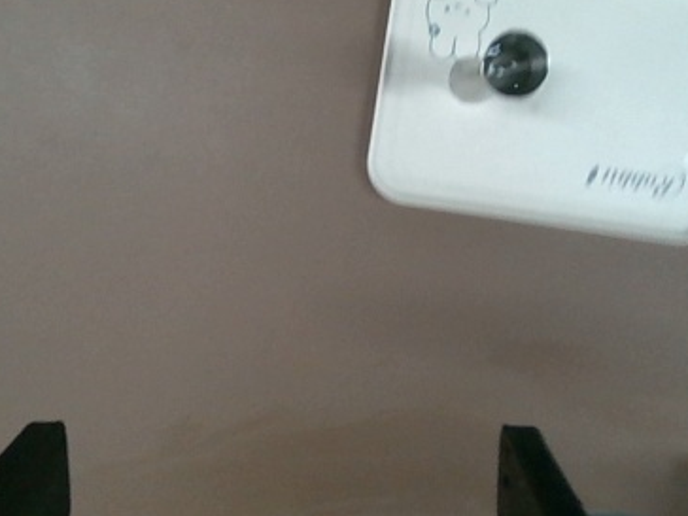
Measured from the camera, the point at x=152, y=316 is 0.62 m away.
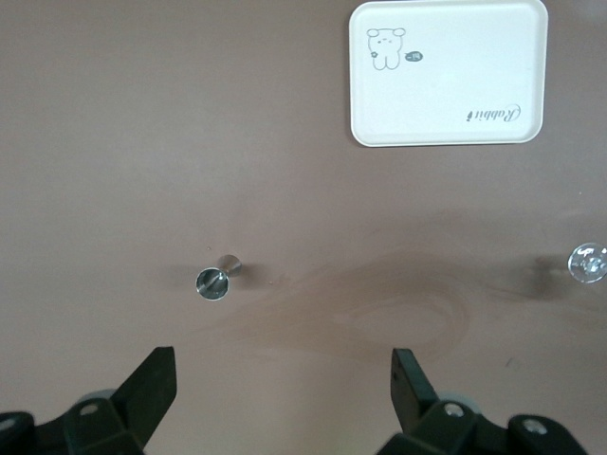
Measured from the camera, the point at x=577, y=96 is 0.59 m away.
